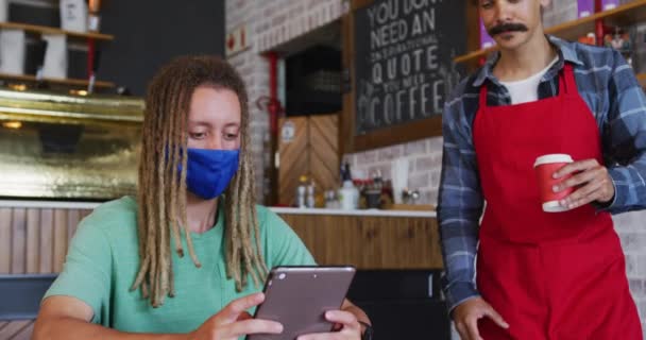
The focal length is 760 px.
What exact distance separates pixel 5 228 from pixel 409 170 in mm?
2276

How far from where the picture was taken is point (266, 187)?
5.75 m

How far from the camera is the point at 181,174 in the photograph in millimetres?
1363

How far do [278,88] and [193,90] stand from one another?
15.3 feet

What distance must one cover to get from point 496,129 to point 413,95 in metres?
2.63

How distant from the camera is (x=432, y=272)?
11.0 ft

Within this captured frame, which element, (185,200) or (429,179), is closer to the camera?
(185,200)

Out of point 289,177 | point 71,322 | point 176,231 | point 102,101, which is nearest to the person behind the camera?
point 71,322

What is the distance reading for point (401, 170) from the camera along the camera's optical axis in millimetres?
4184

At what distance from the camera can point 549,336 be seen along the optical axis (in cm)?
149

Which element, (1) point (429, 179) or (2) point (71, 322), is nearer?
(2) point (71, 322)

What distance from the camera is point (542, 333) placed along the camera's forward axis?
4.95 feet

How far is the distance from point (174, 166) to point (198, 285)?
0.22 m

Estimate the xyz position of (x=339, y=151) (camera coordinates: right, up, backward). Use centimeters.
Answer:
(11, 12, -510)

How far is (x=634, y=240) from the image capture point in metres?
3.00

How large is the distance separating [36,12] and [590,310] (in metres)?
5.05

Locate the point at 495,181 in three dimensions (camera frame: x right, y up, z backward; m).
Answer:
(0.36, -0.02, -1.59)

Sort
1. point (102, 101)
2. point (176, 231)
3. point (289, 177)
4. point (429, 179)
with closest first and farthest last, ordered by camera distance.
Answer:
point (176, 231) < point (102, 101) < point (429, 179) < point (289, 177)

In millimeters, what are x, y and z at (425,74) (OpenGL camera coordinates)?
(559, 518, -4137)

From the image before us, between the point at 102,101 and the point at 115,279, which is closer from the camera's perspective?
the point at 115,279

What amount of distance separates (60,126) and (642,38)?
7.59ft

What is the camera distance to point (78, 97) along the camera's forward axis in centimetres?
288

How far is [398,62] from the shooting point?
4.34 meters
